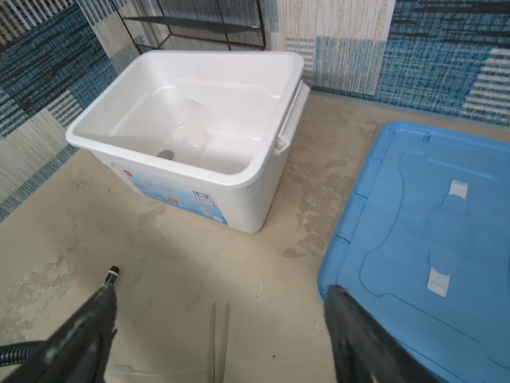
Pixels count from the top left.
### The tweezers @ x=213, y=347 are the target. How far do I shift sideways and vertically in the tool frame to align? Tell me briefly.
Go 0.7 centimeters left and 26.7 centimeters down.

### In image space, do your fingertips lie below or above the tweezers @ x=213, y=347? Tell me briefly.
In the image, the fingertips are above the tweezers @ x=213, y=347.

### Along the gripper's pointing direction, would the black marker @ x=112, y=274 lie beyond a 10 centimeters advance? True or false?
true

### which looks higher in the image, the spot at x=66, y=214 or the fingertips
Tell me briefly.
The spot at x=66, y=214 is higher in the image.

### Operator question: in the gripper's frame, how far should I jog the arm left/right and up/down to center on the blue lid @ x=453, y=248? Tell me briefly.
The gripper should go 29.9 centimeters right and 15.7 centimeters down.

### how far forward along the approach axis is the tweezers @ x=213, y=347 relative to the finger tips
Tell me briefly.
That'd be 13.1 centimeters.

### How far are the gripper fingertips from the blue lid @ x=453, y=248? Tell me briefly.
Something like 38.2 centimeters.

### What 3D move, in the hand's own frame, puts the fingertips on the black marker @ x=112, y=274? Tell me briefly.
It's 17.0 centimeters left, 25.8 centimeters down and 23.0 centimeters forward.

